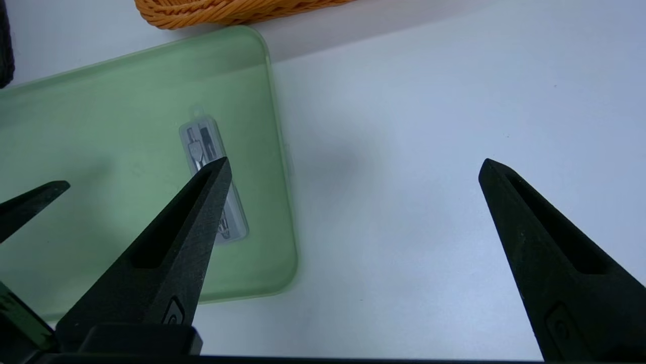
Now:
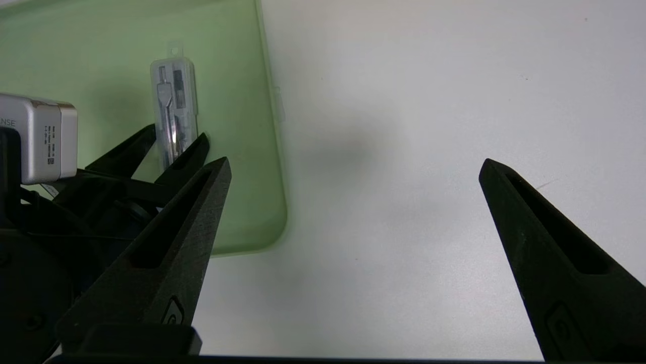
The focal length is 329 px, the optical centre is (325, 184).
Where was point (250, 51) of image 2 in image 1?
[265, 112]
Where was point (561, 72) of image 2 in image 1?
[540, 129]
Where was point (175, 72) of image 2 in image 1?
[202, 129]
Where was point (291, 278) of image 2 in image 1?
[303, 318]
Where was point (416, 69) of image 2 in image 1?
[412, 128]
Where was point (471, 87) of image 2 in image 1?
[461, 143]
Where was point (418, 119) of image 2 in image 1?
[416, 171]
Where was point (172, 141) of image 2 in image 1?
hidden
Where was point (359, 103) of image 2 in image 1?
[363, 158]
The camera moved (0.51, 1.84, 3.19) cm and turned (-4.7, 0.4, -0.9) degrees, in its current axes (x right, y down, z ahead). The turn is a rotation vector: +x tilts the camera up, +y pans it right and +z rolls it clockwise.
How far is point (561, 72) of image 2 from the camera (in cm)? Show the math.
In image 1: (540, 129)
Lens distortion: small
With the camera's turn undone = (540, 129) rotated by (4.7, -0.4, 0.9) degrees = (541, 105)
Disparity in y = 105 - 72 = 33 px
Pixels from centre = 105 - 184 = -79 px
Depth = (focal length * move down - pixels from centre * move ahead) / disparity = (329 * 1.84 - (-79) * 3.19) / 33 = (605.36 - (-252.01)) / 33 = 857.37 / 33 = 26.0 cm
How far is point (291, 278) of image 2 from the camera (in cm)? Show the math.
In image 1: (303, 318)
Lens distortion: small
With the camera's turn undone = (303, 318) rotated by (4.7, -0.4, 0.9) degrees = (300, 287)
Disparity in x = 300 - 291 = 9 px, too small to triangulate
Depth: about 28.9 cm
